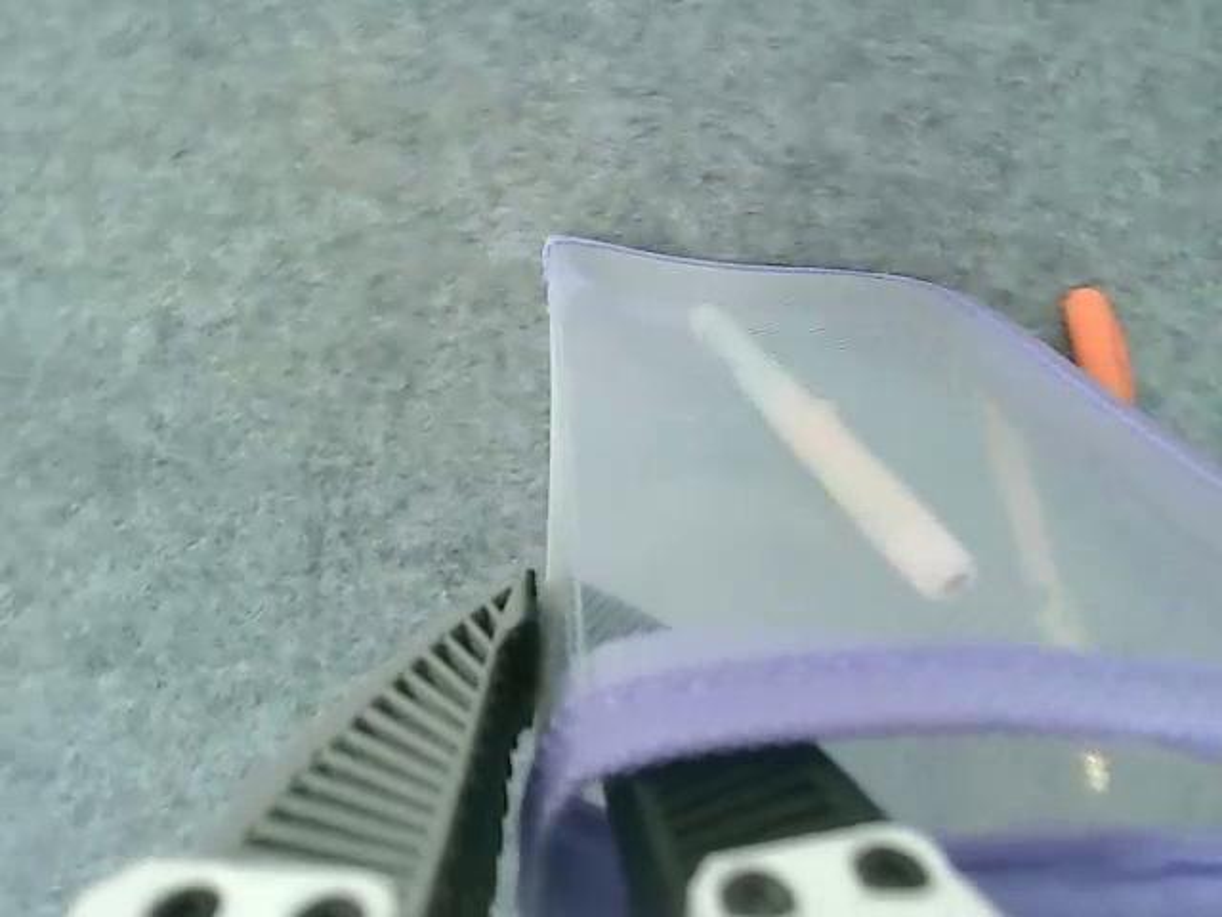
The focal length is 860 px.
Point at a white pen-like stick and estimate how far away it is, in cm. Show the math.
Position in the image: (829, 455)
Endpoints: (805, 467), (848, 428)
Apparent size = √((848 - 805)² + (467 - 428)²) = 58 px
Actual size ≈ 1.8 cm
Depth = focal length × actual size / apparent size = 860 × 1.8 / 58 = 26.7 cm
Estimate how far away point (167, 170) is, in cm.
28.0
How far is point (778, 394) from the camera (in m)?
0.260
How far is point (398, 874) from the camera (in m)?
0.074
